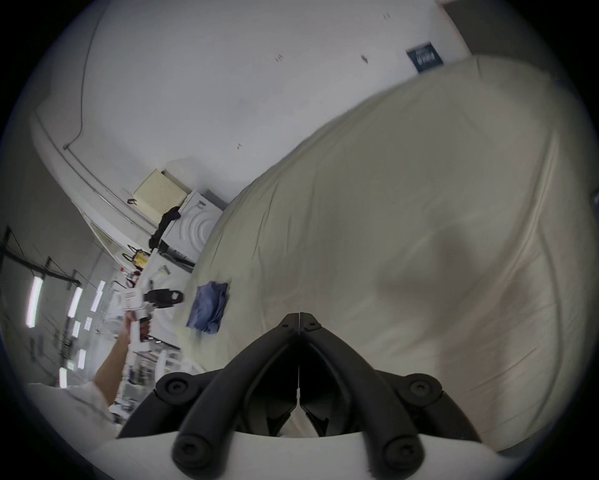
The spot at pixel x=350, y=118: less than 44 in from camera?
Yes.
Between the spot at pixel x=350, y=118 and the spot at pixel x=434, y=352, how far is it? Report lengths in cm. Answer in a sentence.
The straight-line distance between the spot at pixel x=434, y=352 and the spot at pixel x=350, y=118 is 82.6 cm.
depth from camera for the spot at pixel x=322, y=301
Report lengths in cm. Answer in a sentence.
The z-distance from the camera to the spot at pixel x=322, y=301 is 27.4 cm.
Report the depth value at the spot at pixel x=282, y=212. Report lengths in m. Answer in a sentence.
Looking through the camera, the spot at pixel x=282, y=212 is about 0.562 m away.
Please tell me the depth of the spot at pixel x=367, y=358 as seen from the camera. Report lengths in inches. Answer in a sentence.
From the lens, the spot at pixel x=367, y=358 is about 7.0 in away.
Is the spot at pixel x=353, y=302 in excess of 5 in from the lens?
Yes.
